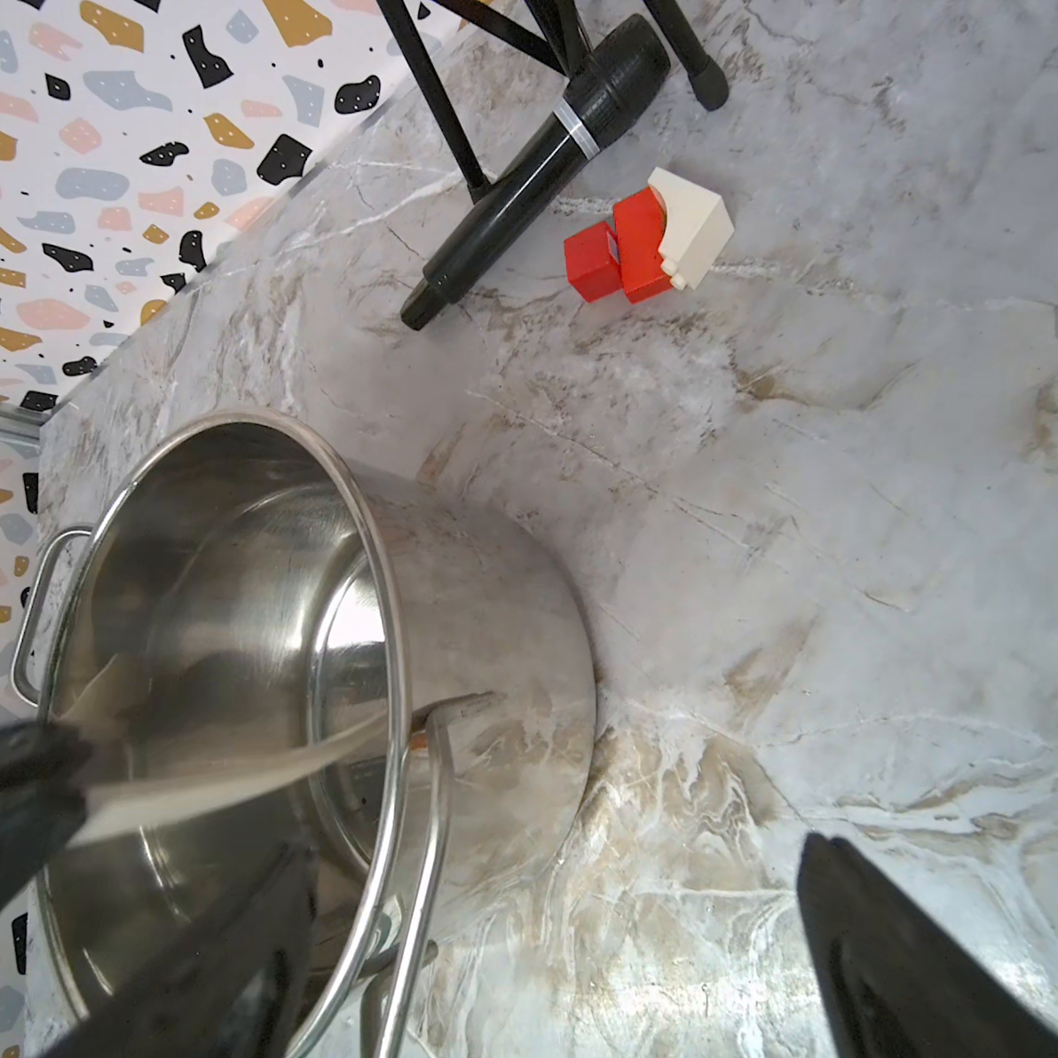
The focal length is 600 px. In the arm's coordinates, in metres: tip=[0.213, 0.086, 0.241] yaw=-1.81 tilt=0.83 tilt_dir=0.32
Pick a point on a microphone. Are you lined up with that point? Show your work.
Microphone: at (613, 86)
Spot straight below the gripper: (803, 736)
Offset right in the image ≈ -0.077 m
Offset up in the image ≈ 0.349 m
Image right, in the arm's axes = (cos(yaw), sin(yaw)) = (cos(-1.81), sin(-1.81)) = (-0.237, -0.972)
Image up, in the arm's axes = (-sin(yaw), cos(yaw)) = (0.972, -0.237)
Move = offset right × image right + offset up × image up = -0.077 × (-0.237, -0.972) + 0.349 × (0.972, -0.237) = (0.357, -0.008) m
New position = tip + move = (0.213, 0.086) + (0.357, -0.008) = (0.570, 0.078) m
Distance to move = √(0.357² + (-0.008)²) = 0.357 m
Lined up (within 0.02 m)? 0.357 ≥ 0.02, so no
